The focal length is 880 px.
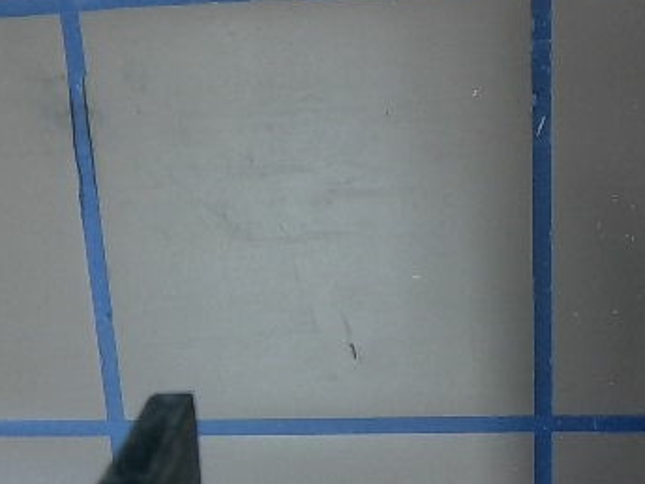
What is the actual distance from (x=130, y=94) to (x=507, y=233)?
0.673 feet

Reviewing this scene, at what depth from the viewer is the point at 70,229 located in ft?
1.568

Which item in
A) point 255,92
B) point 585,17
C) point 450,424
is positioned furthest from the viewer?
point 450,424

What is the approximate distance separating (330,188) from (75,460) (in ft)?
0.709

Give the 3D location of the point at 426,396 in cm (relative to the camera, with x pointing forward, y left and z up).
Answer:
(47.5, -5.6, -8.3)

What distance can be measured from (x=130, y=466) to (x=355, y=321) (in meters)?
0.348

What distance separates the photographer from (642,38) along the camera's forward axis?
16.11 inches

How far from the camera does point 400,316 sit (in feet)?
1.524

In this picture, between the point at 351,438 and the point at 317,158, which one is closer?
the point at 317,158

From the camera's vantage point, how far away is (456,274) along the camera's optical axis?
1.490ft

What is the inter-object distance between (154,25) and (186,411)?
335 millimetres

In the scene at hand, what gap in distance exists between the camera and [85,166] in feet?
1.533

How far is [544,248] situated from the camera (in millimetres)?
444

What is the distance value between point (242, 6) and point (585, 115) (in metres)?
0.178

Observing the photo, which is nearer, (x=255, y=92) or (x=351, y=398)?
(x=255, y=92)

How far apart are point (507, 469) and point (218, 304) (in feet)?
0.592

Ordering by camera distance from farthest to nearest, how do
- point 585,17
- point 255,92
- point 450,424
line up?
point 450,424 > point 255,92 > point 585,17

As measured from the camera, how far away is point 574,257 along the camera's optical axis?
0.443 metres

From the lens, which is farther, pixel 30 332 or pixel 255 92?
pixel 30 332

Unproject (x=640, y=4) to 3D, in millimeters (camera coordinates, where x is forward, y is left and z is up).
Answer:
(405, -153, 114)

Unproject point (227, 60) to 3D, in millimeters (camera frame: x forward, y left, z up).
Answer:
(442, 47, 91)

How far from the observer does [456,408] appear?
474mm

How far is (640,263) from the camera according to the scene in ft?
1.438
